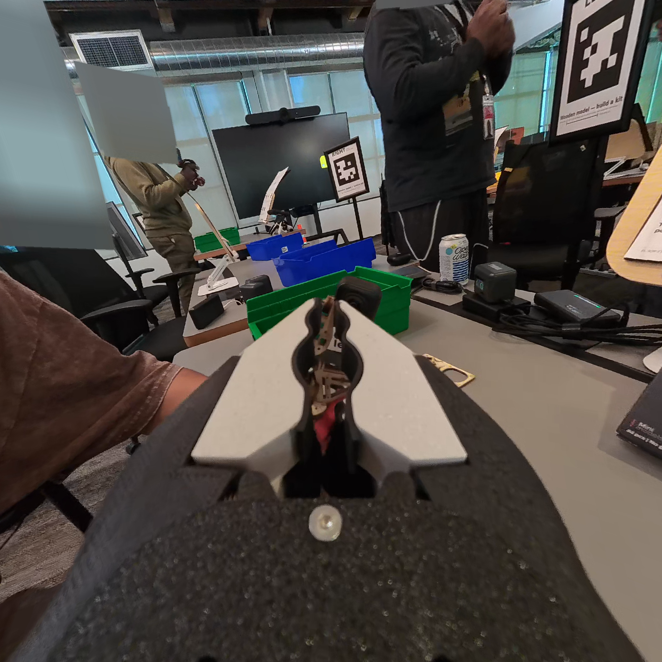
**How far away does pixel 398,108 sit from the point where this was shot? No need to be exact.**
around 0.8 metres

**What's the distance from my viewpoint to pixel 330,56? No need to be exact.**
around 3.9 metres

**Which object lies further away from the lens, pixel 215,17 or pixel 637,627?**
pixel 215,17

**When you look at this photo, can you tell me which of the two, pixel 654,94 or pixel 129,182, is positioned farther away from the camera that took it?**
pixel 654,94

**Range to pixel 279,111? No need to be exact.**
around 3.2 metres

